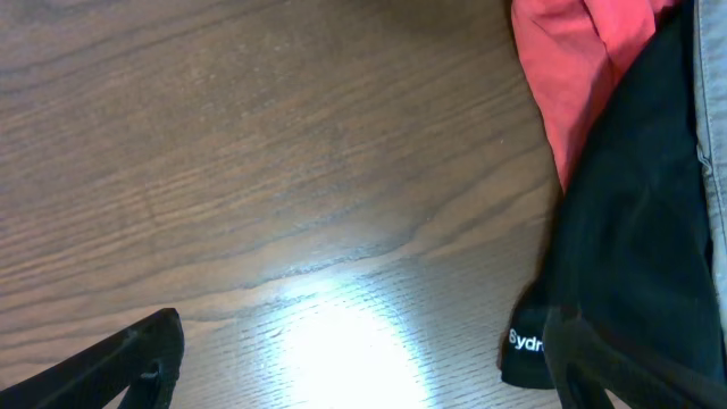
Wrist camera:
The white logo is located 204 millimeters from the end effector's fingertips.
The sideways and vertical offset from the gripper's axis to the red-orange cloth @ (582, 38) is 134 millimeters right and 70 millimeters up.
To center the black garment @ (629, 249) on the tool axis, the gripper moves 170 millimeters right and 52 millimeters down.
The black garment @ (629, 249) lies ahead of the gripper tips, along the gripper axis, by 128 millimeters.
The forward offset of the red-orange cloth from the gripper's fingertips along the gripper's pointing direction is 173 millimeters.
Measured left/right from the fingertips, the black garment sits 170 millimeters right.
